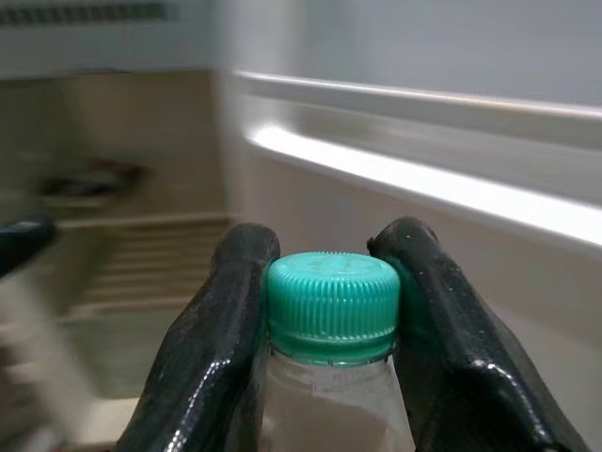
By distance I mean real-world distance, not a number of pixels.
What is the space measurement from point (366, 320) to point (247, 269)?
0.024 m

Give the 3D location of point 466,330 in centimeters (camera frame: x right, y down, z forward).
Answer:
(2.6, 1.7, 5.9)

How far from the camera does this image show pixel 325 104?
8.95 inches

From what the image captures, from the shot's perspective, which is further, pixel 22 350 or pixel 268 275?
pixel 22 350

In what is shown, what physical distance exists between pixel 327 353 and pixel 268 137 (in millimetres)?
208

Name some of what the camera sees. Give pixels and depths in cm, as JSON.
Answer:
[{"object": "green cap", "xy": [332, 298], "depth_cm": 6.8}]

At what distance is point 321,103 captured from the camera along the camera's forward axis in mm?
230

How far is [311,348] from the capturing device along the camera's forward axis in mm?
71

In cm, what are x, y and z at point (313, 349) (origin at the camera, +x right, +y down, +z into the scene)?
(0.2, 2.4, 7.1)

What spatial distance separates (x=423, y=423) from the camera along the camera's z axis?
0.223ft

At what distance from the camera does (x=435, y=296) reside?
0.215ft

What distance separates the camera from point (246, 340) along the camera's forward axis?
59mm

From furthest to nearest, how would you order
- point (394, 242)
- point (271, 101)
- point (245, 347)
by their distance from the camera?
point (271, 101)
point (394, 242)
point (245, 347)

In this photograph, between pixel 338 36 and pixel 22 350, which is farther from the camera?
pixel 22 350

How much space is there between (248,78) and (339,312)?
0.210 meters

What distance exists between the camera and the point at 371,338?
70 mm

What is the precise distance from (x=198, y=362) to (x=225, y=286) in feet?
0.049

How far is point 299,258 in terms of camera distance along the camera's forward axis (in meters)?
0.083
